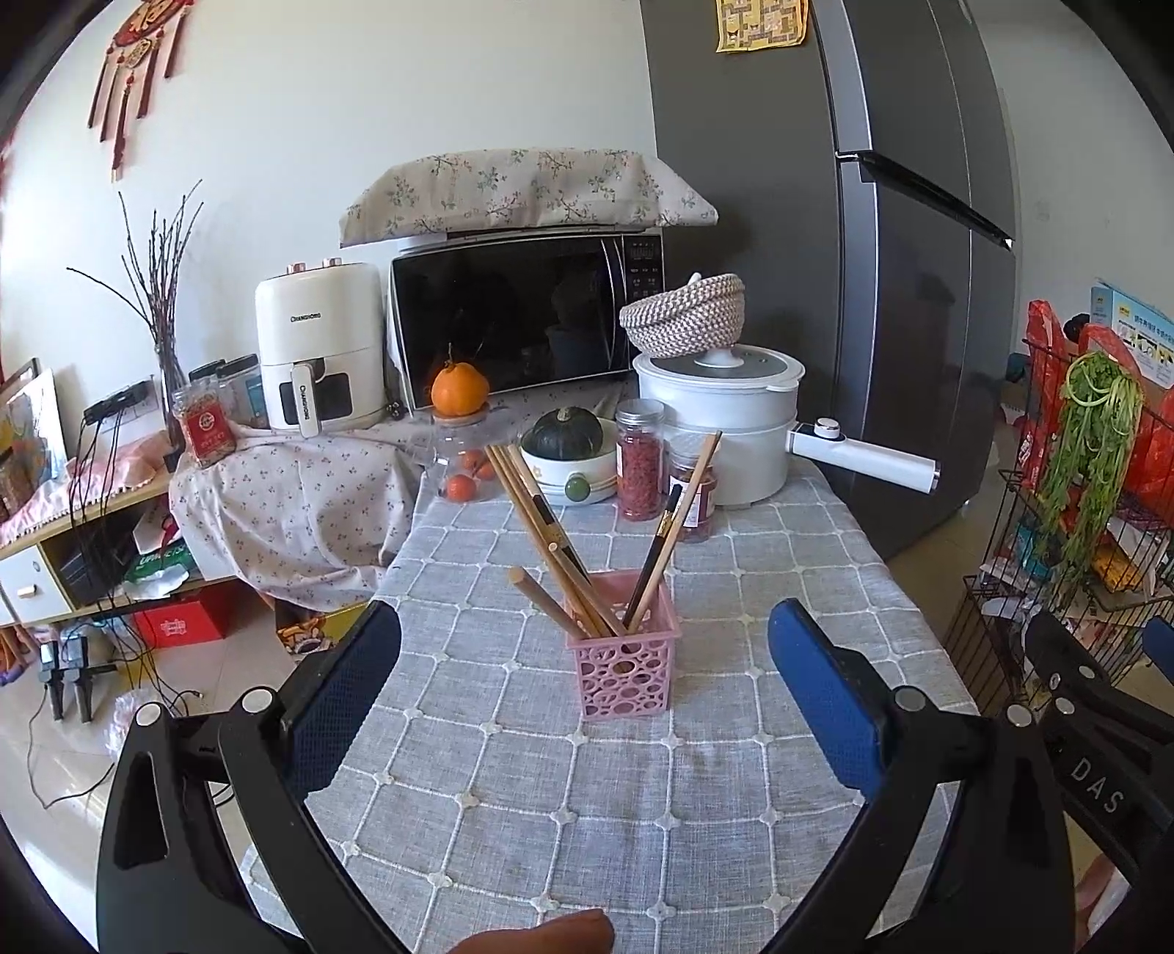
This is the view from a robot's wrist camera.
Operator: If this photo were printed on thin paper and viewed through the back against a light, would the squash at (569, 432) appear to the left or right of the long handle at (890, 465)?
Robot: Right.
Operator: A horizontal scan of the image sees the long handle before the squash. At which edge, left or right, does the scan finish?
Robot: Left.
